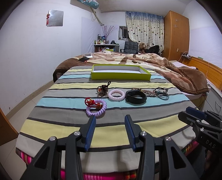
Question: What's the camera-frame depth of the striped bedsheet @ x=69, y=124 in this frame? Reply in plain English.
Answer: Maybe 15.8 cm.

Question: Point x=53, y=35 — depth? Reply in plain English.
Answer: Depth: 102.5 cm.

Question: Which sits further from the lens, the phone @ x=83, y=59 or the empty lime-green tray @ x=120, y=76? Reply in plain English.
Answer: The phone sits farther back.

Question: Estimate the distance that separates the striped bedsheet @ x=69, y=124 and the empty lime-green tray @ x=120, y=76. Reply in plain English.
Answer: ~28.0 cm

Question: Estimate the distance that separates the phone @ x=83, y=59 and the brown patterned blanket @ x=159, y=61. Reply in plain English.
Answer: Straight line: 118.7 cm.

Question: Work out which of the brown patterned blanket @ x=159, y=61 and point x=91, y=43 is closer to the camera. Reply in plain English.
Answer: Closer: the brown patterned blanket @ x=159, y=61

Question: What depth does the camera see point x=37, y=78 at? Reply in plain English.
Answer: About 104.6 cm.

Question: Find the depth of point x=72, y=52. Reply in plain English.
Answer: It's roughly 169.7 cm from the lens.

